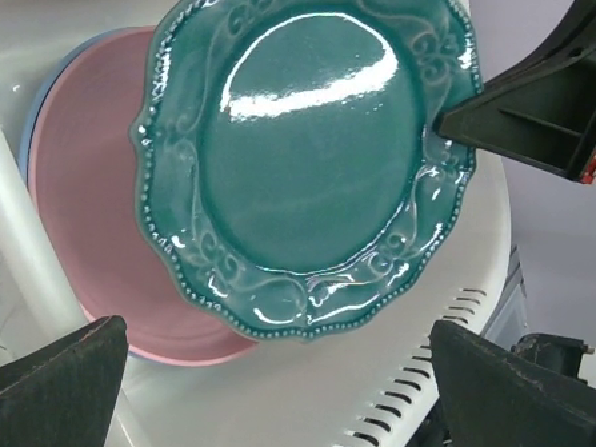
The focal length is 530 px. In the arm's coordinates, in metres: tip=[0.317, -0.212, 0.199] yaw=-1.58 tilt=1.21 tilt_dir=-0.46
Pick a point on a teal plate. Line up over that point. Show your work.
Teal plate: pixel (299, 188)
Spot straight below the gripper: (17, 328)
Gap right in the picture: about 0.089 m
Gap up in the picture: about 0.072 m
Picture right, in the arm's axes = (cos(yaw), sin(yaw)) = (cos(-1.58), sin(-1.58)) = (-0.009, -1.000)
Picture up, in the arm's axes = (-sin(yaw), cos(yaw)) = (1.000, -0.009)
Move = gap right * picture right + gap up * picture up = 0.089 * (-0.009, -1.000) + 0.072 * (1.000, -0.009) = (0.071, -0.090) m
Target = tip + move = (0.317, -0.212) + (0.071, -0.090) = (0.388, -0.302) m
Distance to move = sqrt(0.071^2 + (-0.090)^2) = 0.115 m
Lined up before moving (within 0.02 m)? 0.115 >= 0.02, so no
